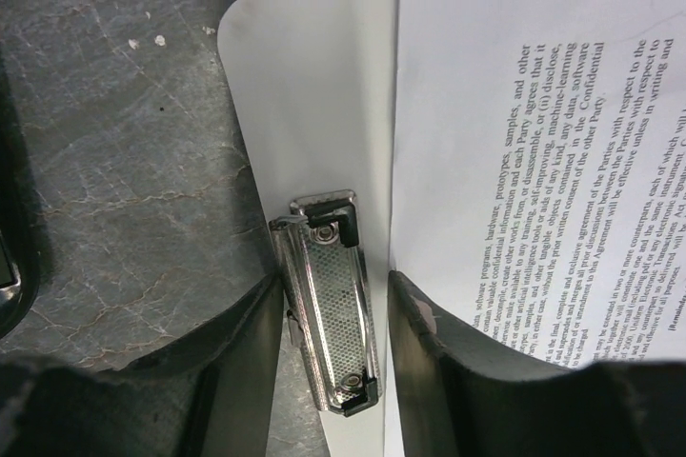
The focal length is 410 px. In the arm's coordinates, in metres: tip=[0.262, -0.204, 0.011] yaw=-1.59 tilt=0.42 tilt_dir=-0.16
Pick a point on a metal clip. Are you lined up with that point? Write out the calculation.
Metal clip: pixel (328, 300)
Spot straight below the gripper: (333, 281)
Error right in the image ≈ -0.003 m
Error up in the image ≈ -0.004 m
Image right, in the arm's axes = (cos(yaw), sin(yaw)) = (cos(-1.59), sin(-1.59)) = (-0.019, -1.000)
Image up, in the arm's axes = (-sin(yaw), cos(yaw)) = (1.000, -0.019)
Move = error right · image right + error up · image up = -0.003 · (-0.019, -1.000) + (-0.004) · (1.000, -0.019) = (-0.004, 0.003) m
New position = tip + move = (0.262, -0.204) + (-0.004, 0.003) = (0.258, -0.201) m
Distance to move = √((-0.004)² + 0.003²) = 0.005 m
Lined up (within 0.02 m)? 0.005 < 0.02, so yes
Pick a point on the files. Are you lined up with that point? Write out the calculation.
Files: pixel (548, 171)
Spot straight below the gripper: (333, 281)
Error right in the image ≈ 0.071 m
Error up in the image ≈ 0.039 m
Image right, in the arm's axes = (cos(yaw), sin(yaw)) = (cos(-1.59), sin(-1.59)) = (-0.019, -1.000)
Image up, in the arm's axes = (-sin(yaw), cos(yaw)) = (1.000, -0.019)
Move = error right · image right + error up · image up = 0.071 · (-0.019, -1.000) + 0.039 · (1.000, -0.019) = (0.038, -0.072) m
New position = tip + move = (0.262, -0.204) + (0.038, -0.072) = (0.300, -0.276) m
Distance to move = √(0.038² + (-0.072)²) = 0.081 m
Lined up (within 0.02 m)? 0.081 ≥ 0.02, so no
